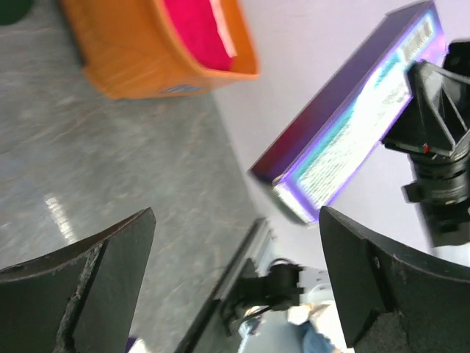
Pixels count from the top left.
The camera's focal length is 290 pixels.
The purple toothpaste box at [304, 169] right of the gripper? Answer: yes
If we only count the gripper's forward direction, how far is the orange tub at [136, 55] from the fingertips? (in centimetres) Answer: around 28.0 cm
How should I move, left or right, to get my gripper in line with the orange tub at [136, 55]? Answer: left
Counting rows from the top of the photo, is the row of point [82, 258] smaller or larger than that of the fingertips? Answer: larger
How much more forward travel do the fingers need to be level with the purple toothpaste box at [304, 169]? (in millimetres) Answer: around 34 mm
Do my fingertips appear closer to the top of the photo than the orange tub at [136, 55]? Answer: no
